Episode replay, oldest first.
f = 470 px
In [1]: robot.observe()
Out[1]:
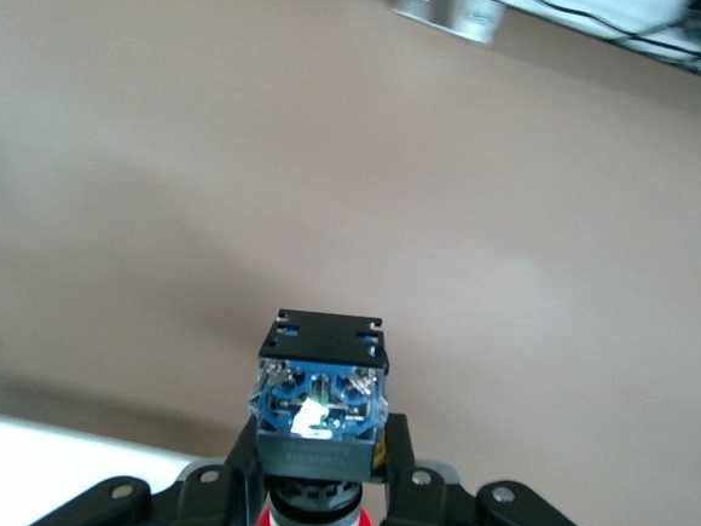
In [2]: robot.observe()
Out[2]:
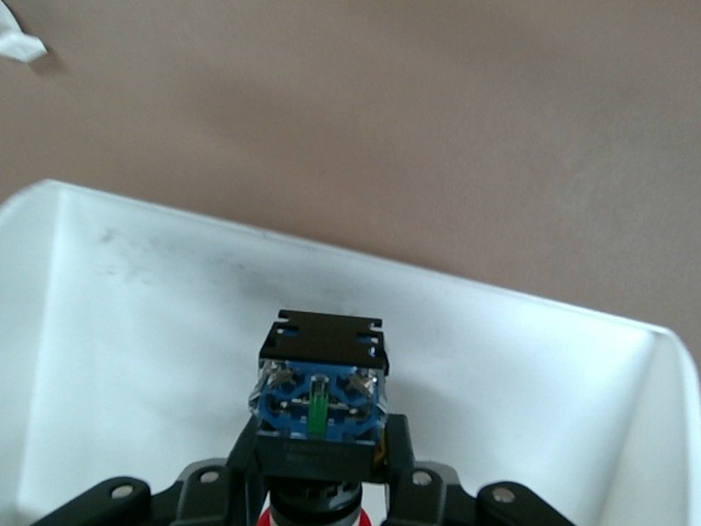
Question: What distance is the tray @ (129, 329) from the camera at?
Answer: about 299mm

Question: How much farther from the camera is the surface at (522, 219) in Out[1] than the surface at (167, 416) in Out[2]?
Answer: 95mm

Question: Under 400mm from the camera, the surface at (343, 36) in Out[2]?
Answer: yes

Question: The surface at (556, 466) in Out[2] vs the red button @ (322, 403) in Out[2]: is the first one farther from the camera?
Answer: yes

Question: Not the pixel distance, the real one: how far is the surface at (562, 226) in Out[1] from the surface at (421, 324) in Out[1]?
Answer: about 146mm

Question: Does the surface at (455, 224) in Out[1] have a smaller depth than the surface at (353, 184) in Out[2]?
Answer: no

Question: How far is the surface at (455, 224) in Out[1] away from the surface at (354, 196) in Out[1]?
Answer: about 91mm

